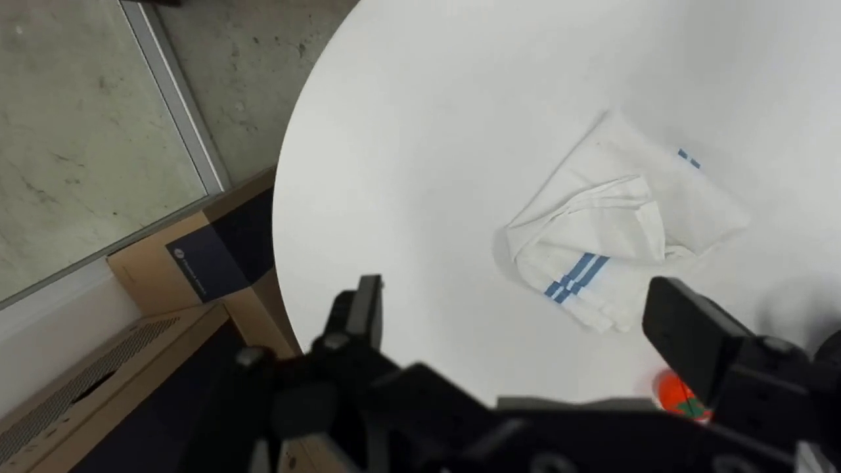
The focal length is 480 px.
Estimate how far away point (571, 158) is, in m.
0.50
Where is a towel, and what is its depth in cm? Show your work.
Pixel: (626, 215)
Edges: (559, 304), (688, 154)
Apparent size = √((688 − 559)² + (304 − 154)²) = 198 px
True size ≈ 21.5 cm
Distance from the camera = focal length × true size / apparent size = 480 × 21.5 / 198 = 52.1 cm
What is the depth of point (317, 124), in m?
0.58
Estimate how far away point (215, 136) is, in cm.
162.8
